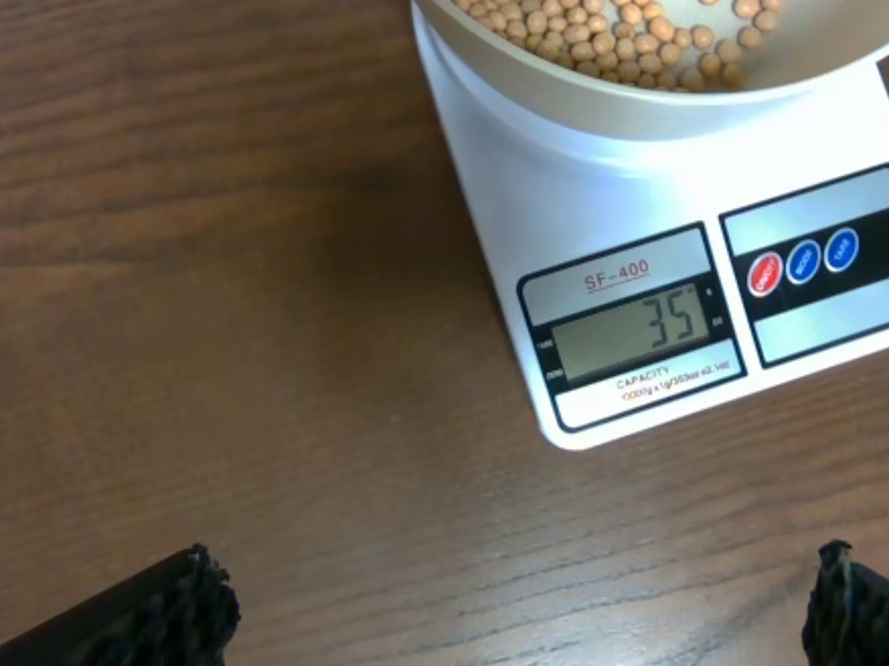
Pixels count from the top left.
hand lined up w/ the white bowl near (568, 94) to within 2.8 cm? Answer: No
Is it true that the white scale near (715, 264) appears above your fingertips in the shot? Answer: Yes.
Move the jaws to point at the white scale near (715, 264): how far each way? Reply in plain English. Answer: Aiming the tool tip at the white scale without moving forward requires 6.5 cm to the right and 0.5 cm up.
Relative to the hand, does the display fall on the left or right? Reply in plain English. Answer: The lateral correction needed for the display is to the right.
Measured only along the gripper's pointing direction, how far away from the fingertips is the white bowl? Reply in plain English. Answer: The white bowl lies ahead of the gripper tips, along the gripper axis, by 9.4 cm.
